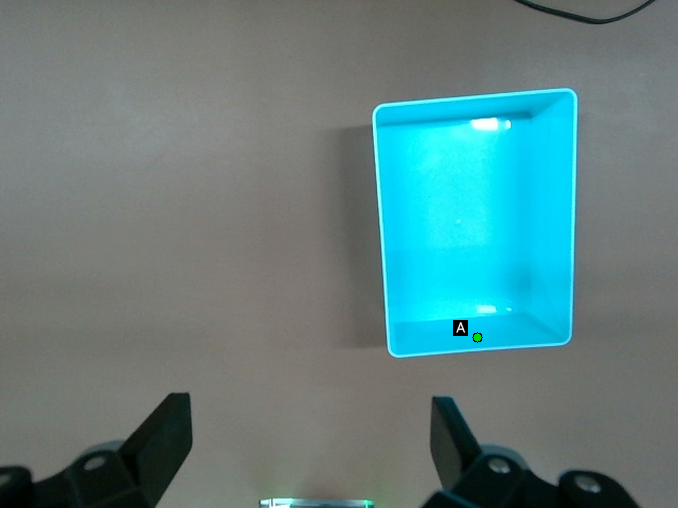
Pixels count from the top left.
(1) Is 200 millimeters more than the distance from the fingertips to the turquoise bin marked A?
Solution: No
